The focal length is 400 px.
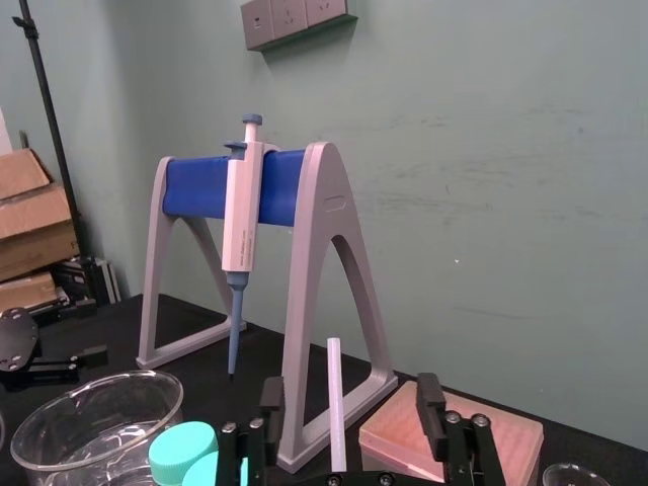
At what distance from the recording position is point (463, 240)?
0.676 meters

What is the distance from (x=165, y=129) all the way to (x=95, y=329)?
2.272ft

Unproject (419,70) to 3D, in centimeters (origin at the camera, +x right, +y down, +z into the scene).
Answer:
(15.1, -29.4, 65.1)

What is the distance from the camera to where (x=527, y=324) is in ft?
2.104

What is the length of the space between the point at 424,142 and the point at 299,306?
0.453m

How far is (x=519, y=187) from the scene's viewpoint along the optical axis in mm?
599

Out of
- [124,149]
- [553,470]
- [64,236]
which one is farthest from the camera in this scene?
[64,236]

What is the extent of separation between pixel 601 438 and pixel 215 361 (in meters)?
0.440

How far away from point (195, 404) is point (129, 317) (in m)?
0.348

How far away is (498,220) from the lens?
63.0 cm

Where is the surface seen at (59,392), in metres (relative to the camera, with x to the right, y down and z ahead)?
(-0.344, 0.183, 0.505)

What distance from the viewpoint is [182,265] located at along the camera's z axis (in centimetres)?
130.3

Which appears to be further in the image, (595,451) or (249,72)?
(249,72)

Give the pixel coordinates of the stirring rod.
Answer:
[334, 406]

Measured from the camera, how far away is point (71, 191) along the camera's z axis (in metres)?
1.055

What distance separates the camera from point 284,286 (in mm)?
971

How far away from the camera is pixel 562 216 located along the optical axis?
1.876ft

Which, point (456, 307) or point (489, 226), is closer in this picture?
point (489, 226)
